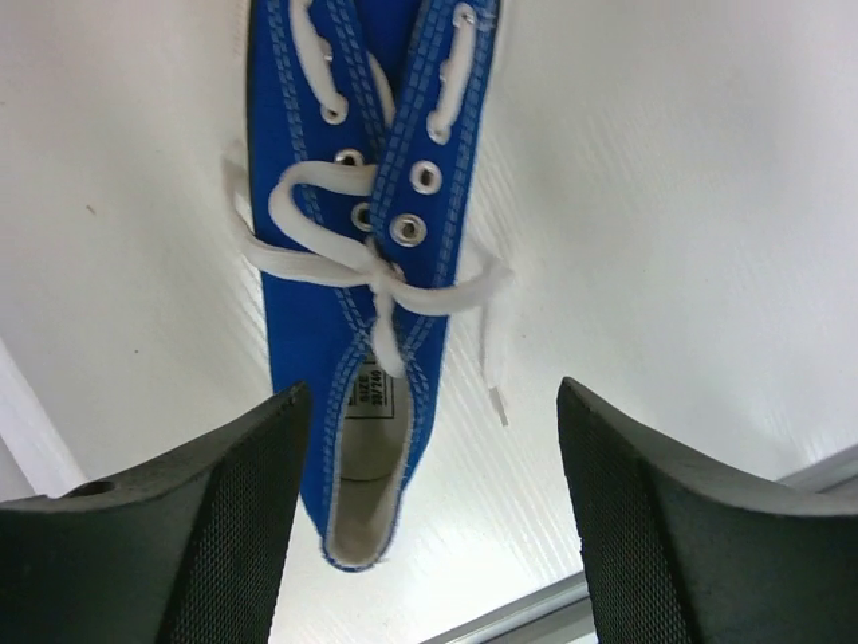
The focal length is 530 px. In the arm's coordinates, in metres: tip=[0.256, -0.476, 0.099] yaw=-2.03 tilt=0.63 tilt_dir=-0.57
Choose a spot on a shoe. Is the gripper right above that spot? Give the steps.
Shoe: at (362, 177)
Going straight down, the gripper lands at: (426, 365)
Error right in the picture ≈ -0.018 m
Error up in the picture ≈ 0.059 m
Picture right, in the arm's axes = (cos(yaw), sin(yaw)) = (cos(-2.03), sin(-2.03)) = (-0.443, -0.896)
Picture up, in the arm's axes = (-sin(yaw), cos(yaw)) = (0.896, -0.443)
Move = error right · picture right + error up · picture up = -0.018 · (-0.443, -0.896) + 0.059 · (0.896, -0.443) = (0.061, -0.010) m
Goal = tip + move = (0.256, -0.476) + (0.061, -0.010) = (0.317, -0.486) m
Length of the move = √(0.061² + (-0.010)²) = 0.062 m
Lined up (within 0.02 m)? 0.062 ≥ 0.02, so no
